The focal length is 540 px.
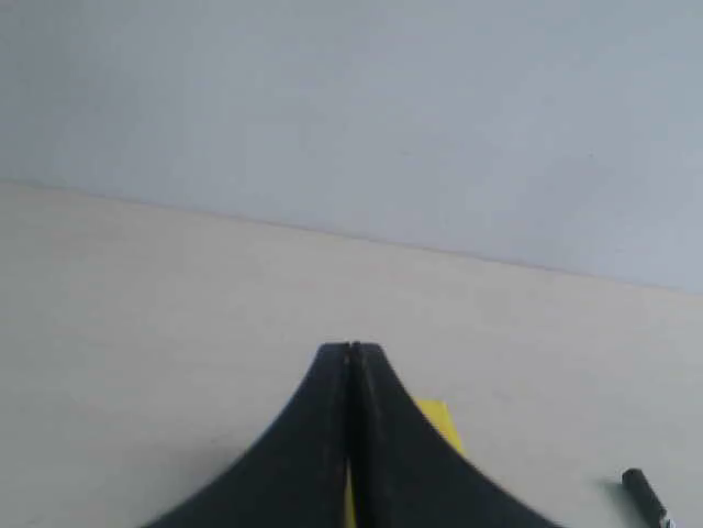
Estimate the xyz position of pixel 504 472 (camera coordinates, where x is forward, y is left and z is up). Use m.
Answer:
(0.387, -0.110, -0.165)

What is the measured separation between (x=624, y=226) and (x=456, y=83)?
286 millimetres

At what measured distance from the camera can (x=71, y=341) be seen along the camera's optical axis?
0.427m

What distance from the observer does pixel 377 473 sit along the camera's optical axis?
0.070 meters

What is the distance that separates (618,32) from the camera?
548 mm

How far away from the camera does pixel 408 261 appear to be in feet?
2.153

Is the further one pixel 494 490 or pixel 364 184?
pixel 364 184

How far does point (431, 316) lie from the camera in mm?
554

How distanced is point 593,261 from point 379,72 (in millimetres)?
371

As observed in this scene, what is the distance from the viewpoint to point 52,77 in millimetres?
573

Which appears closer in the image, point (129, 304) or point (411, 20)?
point (129, 304)

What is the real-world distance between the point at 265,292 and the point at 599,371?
1.087 ft

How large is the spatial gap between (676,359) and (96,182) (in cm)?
66.8

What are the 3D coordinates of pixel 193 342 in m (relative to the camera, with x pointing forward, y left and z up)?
(0.451, 0.129, -0.085)

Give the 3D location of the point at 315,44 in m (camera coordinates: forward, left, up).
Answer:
(0.551, 0.034, 0.198)

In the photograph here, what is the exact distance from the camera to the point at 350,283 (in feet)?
1.921

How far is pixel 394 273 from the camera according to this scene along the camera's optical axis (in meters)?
0.621

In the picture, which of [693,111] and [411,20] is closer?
[411,20]

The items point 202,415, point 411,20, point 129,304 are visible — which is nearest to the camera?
point 202,415

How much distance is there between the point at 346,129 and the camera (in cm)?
60.3

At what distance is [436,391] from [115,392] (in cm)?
24.8

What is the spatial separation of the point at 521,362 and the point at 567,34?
328 millimetres

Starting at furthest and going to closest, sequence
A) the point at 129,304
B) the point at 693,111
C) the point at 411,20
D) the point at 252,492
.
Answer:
the point at 693,111
the point at 411,20
the point at 129,304
the point at 252,492
